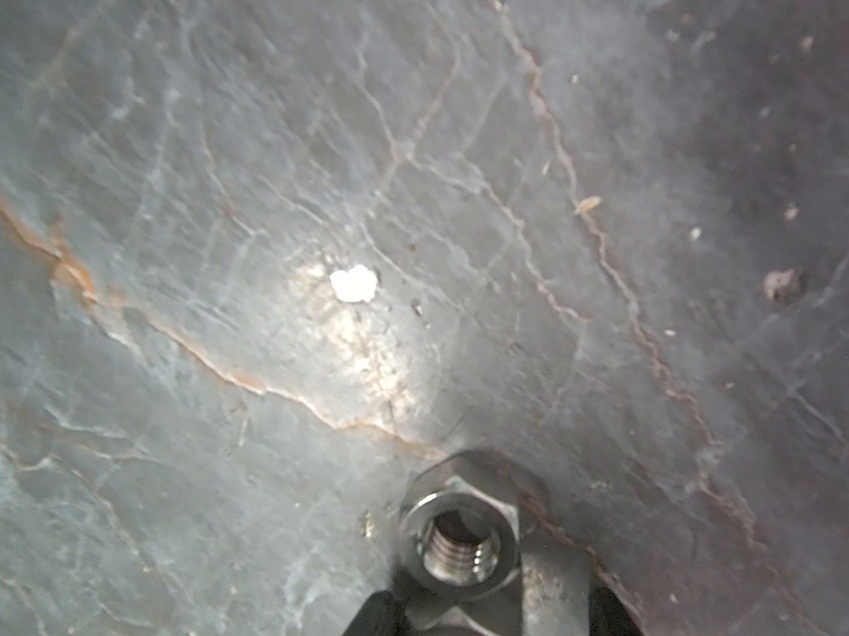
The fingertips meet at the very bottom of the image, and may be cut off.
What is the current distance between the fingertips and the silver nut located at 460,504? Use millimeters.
about 30mm
